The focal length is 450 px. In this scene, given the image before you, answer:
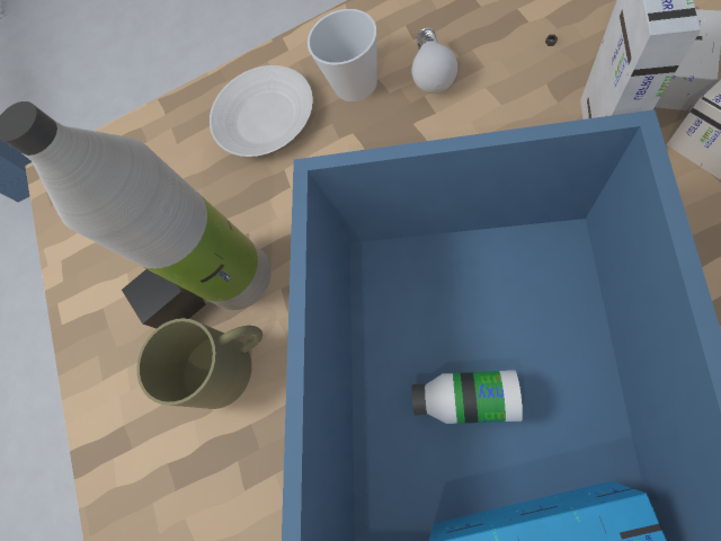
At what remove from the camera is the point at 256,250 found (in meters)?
0.536

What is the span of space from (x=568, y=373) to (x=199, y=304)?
42.9 cm

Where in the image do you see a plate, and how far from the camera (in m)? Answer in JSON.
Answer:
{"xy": [260, 111], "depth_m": 0.654}

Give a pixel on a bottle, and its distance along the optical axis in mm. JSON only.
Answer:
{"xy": [138, 207], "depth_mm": 345}

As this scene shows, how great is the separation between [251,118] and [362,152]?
1.056ft

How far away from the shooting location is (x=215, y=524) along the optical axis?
48.2cm

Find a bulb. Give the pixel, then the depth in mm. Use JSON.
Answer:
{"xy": [433, 63], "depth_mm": 556}

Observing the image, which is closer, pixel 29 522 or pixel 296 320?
pixel 296 320

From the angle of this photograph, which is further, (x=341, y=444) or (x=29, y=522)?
(x=29, y=522)

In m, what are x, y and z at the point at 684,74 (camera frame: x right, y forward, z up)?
(0.352, 0.486, 0.213)

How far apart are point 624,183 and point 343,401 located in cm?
32.9

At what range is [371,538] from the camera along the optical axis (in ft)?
1.459

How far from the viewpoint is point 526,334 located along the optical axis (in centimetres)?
47.8

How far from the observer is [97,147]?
0.324 m

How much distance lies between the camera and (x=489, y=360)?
477 millimetres

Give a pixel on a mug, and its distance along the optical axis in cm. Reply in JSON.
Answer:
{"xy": [189, 362], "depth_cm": 54.6}

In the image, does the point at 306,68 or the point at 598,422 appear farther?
the point at 306,68

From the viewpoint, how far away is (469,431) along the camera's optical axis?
0.458 meters

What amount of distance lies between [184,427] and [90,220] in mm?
288

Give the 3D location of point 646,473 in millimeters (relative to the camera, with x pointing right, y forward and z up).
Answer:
(257, 402, -183)

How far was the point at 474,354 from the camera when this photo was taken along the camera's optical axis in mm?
482
